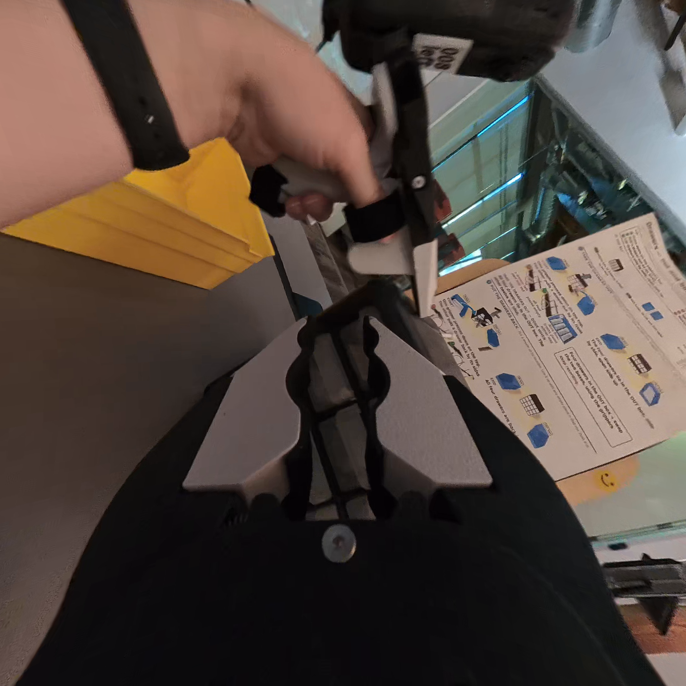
how about the surface at (546,324), is it farther than 90 centimetres from the camera
Answer:
No
How far is the surface at (546,324) located from the surface at (1,108) (cm)? Roughly is fine. Say it as you would aloud.
Answer:
Fifty-one centimetres
does the surface at (125,30) exceed 6 centimetres in distance from the camera
Answer:
Yes
Depth to the surface at (417,209), please. Give it in cm. Roughly is fine. Say it as you would aloud.
Answer:
Seventeen centimetres
What is the depth separation between the surface at (62,471) and the surface at (496,338), the farther of the two (cm)? Roughly is fine. Say it as you would aloud.
Answer:
Twenty-three centimetres
